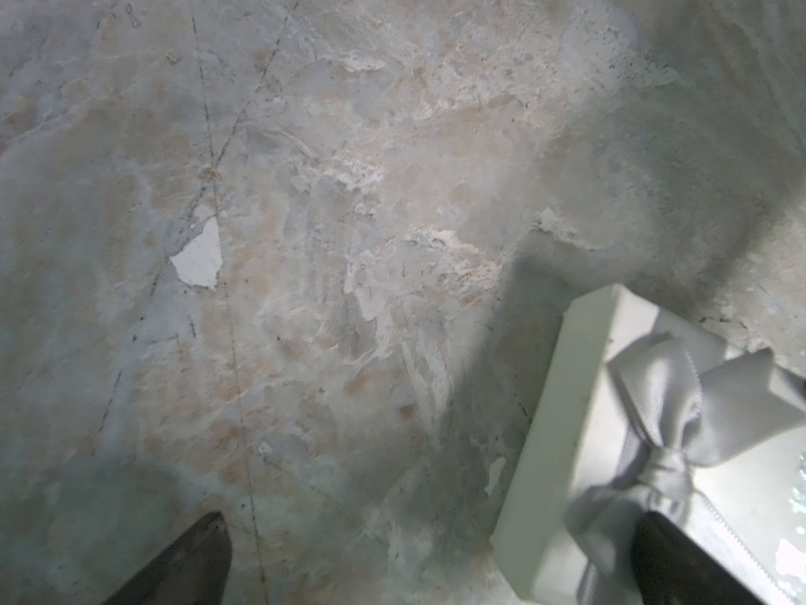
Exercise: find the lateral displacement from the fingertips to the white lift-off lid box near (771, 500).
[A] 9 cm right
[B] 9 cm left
A
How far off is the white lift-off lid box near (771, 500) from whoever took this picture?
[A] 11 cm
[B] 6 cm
A
